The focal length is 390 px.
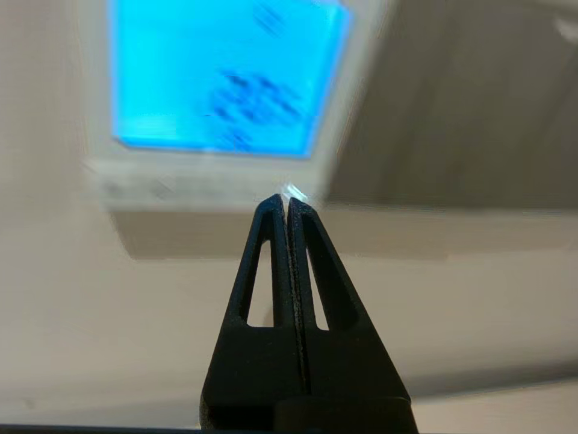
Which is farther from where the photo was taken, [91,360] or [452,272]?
[452,272]

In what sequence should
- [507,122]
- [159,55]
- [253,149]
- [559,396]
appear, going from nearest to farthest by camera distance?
1. [159,55]
2. [253,149]
3. [507,122]
4. [559,396]

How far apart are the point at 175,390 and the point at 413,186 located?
0.671 feet

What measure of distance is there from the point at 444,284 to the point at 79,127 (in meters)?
0.224

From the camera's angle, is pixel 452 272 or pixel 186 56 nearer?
pixel 186 56

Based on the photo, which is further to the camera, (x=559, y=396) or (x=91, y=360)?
(x=559, y=396)

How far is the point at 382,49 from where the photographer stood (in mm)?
132

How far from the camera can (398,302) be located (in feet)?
0.842

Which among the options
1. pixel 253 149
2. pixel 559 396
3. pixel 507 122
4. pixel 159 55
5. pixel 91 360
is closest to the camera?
pixel 159 55

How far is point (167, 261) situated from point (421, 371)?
246 mm

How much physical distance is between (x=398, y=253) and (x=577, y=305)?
0.634ft

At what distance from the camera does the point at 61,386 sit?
224mm

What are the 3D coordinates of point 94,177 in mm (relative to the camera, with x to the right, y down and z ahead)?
(-67, -14, 129)

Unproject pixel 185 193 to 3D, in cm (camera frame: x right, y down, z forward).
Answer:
(-3.9, -0.9, 14.3)

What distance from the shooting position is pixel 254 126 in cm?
13.5

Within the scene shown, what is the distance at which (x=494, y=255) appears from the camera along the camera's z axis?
249 millimetres

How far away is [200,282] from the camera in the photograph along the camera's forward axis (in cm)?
19.8

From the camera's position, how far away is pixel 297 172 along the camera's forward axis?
15.1 cm

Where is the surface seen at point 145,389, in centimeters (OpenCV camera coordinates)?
(-9.5, 11.4, 24.9)

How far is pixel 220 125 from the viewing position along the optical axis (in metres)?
0.132

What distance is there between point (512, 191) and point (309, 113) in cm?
11.3

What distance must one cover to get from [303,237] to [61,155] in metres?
0.095

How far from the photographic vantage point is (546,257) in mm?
264
